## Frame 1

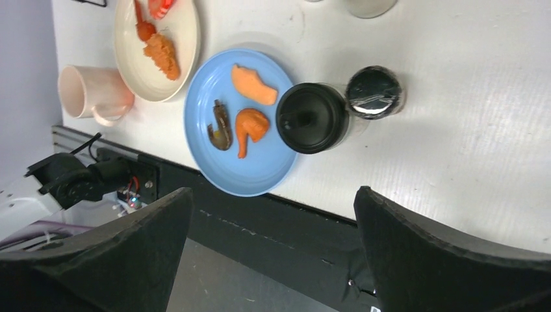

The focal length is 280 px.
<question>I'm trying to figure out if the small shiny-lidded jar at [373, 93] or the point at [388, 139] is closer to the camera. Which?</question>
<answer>small shiny-lidded jar at [373, 93]</answer>
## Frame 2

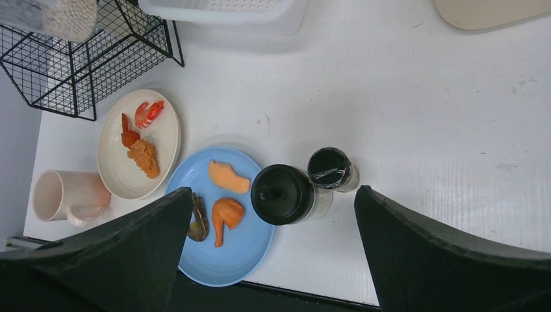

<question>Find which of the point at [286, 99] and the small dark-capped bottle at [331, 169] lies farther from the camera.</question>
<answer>point at [286, 99]</answer>
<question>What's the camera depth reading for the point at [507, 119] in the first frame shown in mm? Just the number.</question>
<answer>258</answer>
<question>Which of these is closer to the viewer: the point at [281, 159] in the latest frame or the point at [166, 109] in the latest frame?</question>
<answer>point at [281, 159] in the latest frame</answer>
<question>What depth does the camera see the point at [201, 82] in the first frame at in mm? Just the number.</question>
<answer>411</answer>
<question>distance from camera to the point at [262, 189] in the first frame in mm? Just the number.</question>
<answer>384</answer>
